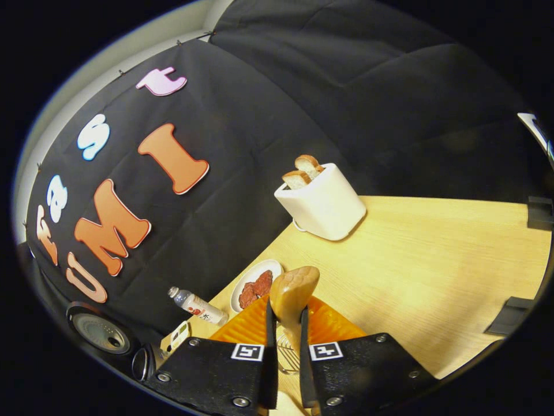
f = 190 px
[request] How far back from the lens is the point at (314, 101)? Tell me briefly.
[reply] 61.6 centimetres.
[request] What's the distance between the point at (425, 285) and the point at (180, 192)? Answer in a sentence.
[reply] It's about 72.6 centimetres.
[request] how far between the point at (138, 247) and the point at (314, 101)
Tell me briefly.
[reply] 94.0 centimetres or so.
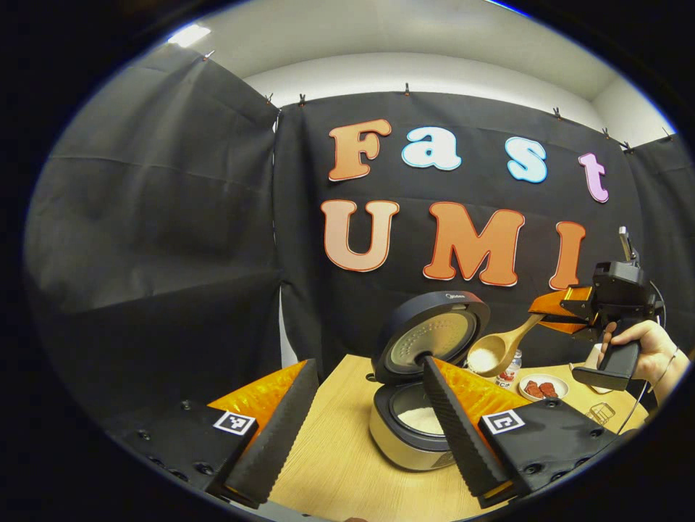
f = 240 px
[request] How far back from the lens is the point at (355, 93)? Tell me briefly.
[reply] 84.7 centimetres.
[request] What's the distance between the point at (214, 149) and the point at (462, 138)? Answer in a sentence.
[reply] It's about 94.2 centimetres.
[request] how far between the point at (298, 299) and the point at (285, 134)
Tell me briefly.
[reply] 91.0 centimetres or so.
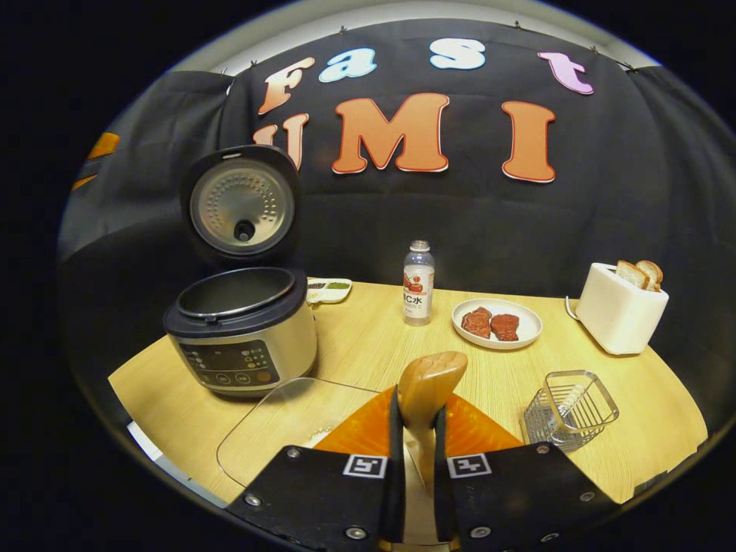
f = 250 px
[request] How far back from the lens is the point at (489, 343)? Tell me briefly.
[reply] 38.9 centimetres.
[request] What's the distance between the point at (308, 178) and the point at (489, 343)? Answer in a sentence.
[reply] It's about 77.3 centimetres.
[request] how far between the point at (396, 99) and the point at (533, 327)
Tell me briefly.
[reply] 81.4 centimetres or so.
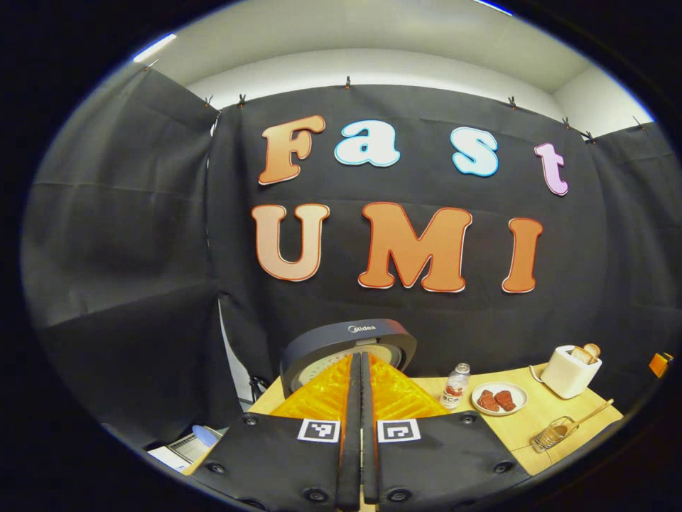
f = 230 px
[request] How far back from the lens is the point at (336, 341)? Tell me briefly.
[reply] 25.0 centimetres.
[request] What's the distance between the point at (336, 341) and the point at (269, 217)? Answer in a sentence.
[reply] It's about 67.7 centimetres.
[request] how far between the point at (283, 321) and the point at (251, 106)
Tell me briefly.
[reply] 112.3 centimetres or so.
